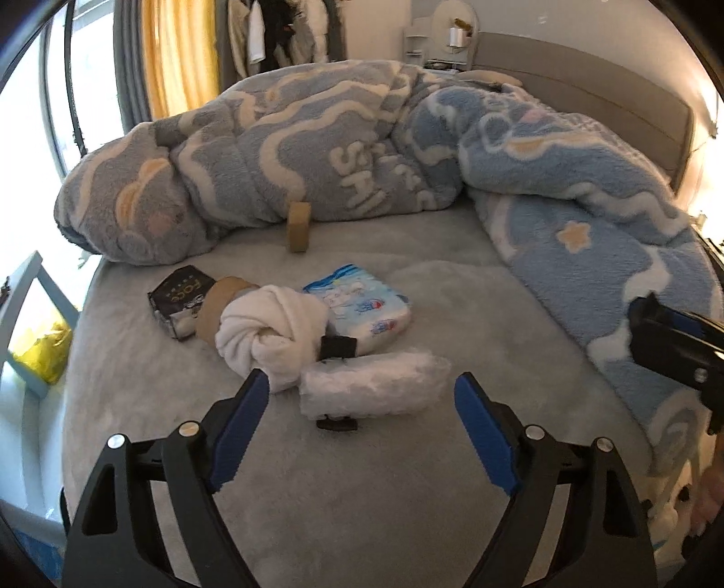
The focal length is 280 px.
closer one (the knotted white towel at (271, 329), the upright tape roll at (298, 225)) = The knotted white towel.
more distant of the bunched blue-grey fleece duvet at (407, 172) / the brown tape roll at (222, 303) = The bunched blue-grey fleece duvet.
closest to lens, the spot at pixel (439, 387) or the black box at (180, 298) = The spot at pixel (439, 387).
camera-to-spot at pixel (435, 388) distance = 12.4 centimetres.
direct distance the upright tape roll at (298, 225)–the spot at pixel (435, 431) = 19.0 centimetres.
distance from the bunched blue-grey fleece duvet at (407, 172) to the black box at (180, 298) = 27.6 centimetres.
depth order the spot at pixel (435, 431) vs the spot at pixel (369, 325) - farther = The spot at pixel (369, 325).
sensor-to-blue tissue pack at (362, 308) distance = 17.7 centimetres.
